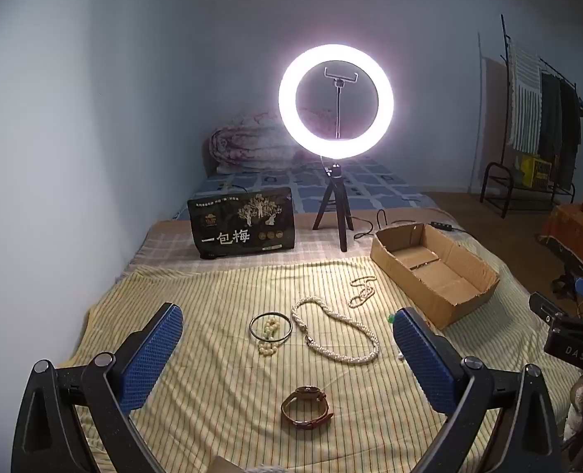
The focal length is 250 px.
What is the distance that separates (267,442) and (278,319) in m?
0.215

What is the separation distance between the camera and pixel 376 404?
10.54 inches

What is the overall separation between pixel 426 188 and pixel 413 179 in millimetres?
174

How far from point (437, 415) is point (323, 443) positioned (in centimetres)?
15.6

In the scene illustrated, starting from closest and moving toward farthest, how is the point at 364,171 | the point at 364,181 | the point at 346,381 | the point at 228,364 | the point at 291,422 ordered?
the point at 291,422, the point at 346,381, the point at 228,364, the point at 364,181, the point at 364,171

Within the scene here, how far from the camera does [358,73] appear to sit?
45.6cm

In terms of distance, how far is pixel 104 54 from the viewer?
1.176 ft

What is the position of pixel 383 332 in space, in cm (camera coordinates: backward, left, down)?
(-37.7, -15.2, 15.8)

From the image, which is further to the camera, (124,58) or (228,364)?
(124,58)

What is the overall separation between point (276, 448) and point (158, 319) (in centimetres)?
26.0

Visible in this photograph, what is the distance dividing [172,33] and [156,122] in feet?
1.488

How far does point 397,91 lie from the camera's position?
1571mm

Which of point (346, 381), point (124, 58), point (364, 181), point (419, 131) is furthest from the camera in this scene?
point (419, 131)

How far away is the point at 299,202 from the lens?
91.5 cm

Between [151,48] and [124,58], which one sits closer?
[124,58]

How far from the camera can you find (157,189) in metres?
0.740

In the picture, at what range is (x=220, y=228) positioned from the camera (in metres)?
0.563

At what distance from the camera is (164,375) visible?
30.5cm

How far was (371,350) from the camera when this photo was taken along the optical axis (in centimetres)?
34.9

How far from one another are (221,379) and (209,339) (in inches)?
3.09

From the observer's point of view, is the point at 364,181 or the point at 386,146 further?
the point at 386,146

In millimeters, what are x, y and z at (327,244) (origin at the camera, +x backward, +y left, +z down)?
(-633, -90, 20)

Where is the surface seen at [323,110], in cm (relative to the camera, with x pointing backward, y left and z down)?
(-123.9, -17.5, -67.3)
